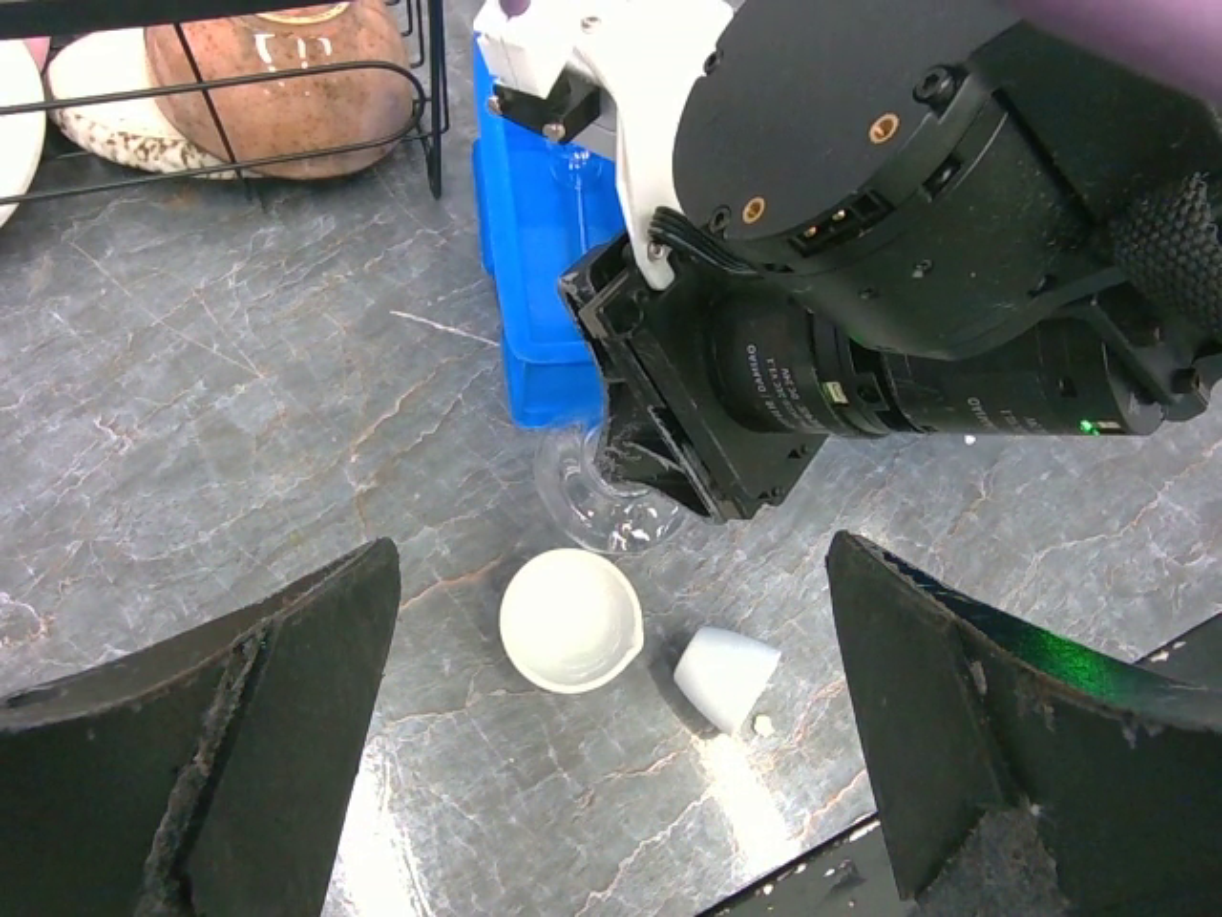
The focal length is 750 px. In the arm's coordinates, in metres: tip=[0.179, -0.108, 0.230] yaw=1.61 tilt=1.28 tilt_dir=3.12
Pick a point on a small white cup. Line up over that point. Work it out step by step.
Small white cup: at (722, 673)
Going straight down, the gripper lands at: (539, 674)
Offset right in the image ≈ 0.080 m
Offset up in the image ≈ 0.001 m
Image right, in the arm's axes = (cos(yaw), sin(yaw)) = (cos(1.61), sin(1.61)) = (-0.039, 0.999)
Image up, in the arm's axes = (-sin(yaw), cos(yaw)) = (-0.999, -0.039)
Move = offset right × image right + offset up × image up = 0.080 × (-0.039, 0.999) + 0.001 × (-0.999, -0.039) = (-0.004, 0.080) m
New position = tip + move = (0.179, -0.108) + (-0.004, 0.080) = (0.175, -0.028) m
Distance to move = √((-0.004)² + 0.080²) = 0.080 m
Lined up to begin with (within 0.02 m)? 0.080 ≥ 0.02, so no
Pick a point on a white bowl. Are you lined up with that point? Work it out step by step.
White bowl: at (569, 610)
Going straight down, the gripper lands at: (539, 674)
Offset right in the image ≈ 0.014 m
Offset up in the image ≈ 0.030 m
Image right, in the arm's axes = (cos(yaw), sin(yaw)) = (cos(1.61), sin(1.61)) = (-0.039, 0.999)
Image up, in the arm's axes = (-sin(yaw), cos(yaw)) = (-0.999, -0.039)
Move = offset right × image right + offset up × image up = 0.014 × (-0.039, 0.999) + 0.030 × (-0.999, -0.039) = (-0.031, 0.013) m
New position = tip + move = (0.179, -0.108) + (-0.031, 0.013) = (0.148, -0.095) m
Distance to move = √((-0.031)² + 0.013²) = 0.034 m
Lined up (within 0.02 m)? 0.034 ≥ 0.02, so no
